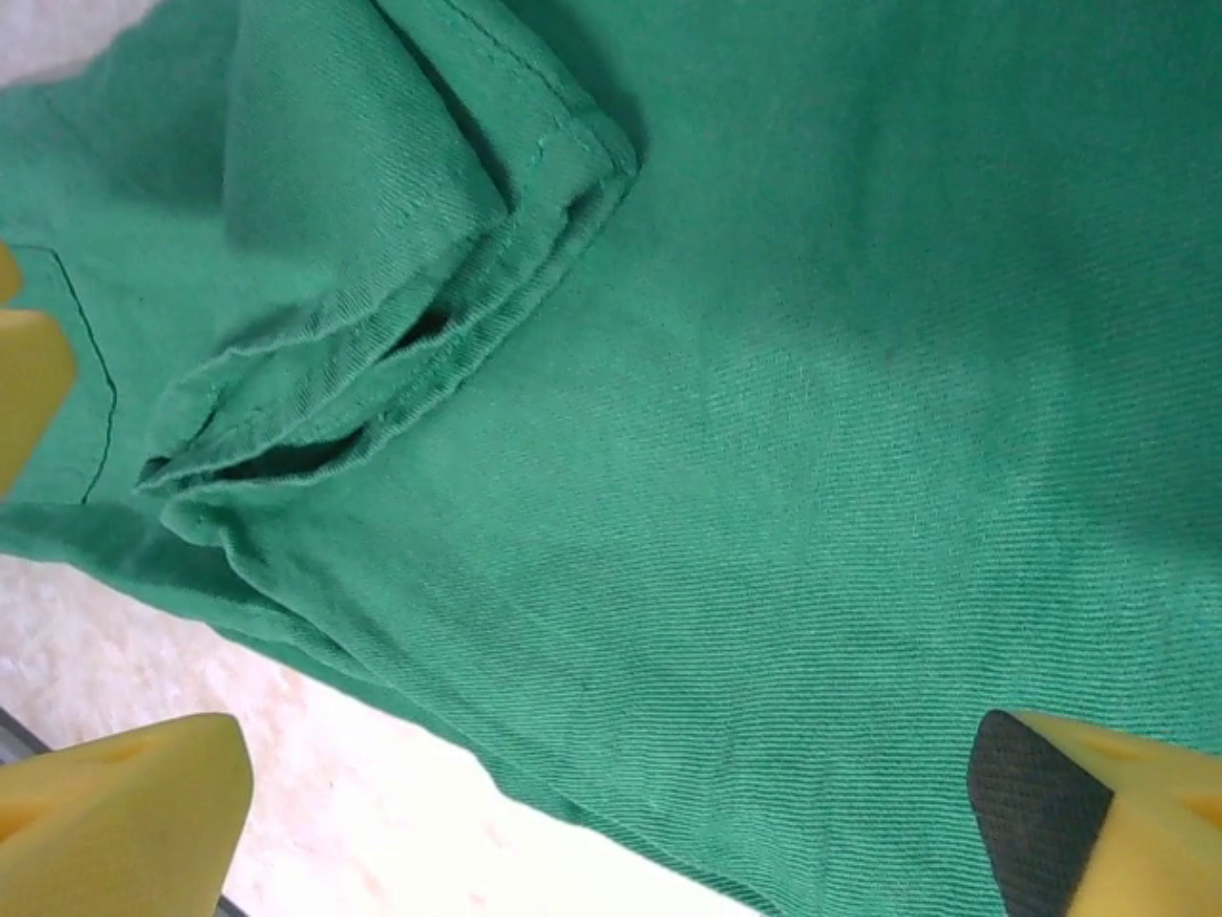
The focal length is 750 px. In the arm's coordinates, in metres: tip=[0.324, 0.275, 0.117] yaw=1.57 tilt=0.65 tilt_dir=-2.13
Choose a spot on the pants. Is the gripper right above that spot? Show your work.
Pants: at (802, 383)
Spot straight below the gripper: (821, 585)
Offset right in the picture ≈ -0.002 m
Offset up in the picture ≈ 0.044 m
Picture right, in the arm's axes = (cos(yaw), sin(yaw)) = (cos(1.57), sin(1.57)) = (0.001, 1.000)
Picture up, in the arm's axes = (-sin(yaw), cos(yaw)) = (-1.000, 0.001)
Move = offset right × picture right + offset up × picture up = -0.002 × (0.001, 1.000) + 0.044 × (-1.000, 0.001) = (-0.044, -0.002) m
New position = tip + move = (0.324, 0.275) + (-0.044, -0.002) = (0.280, 0.273) m
Distance to move = √((-0.044)² + (-0.002)²) = 0.044 m
Lined up (within 0.02 m)? 0.044 ≥ 0.02, so no
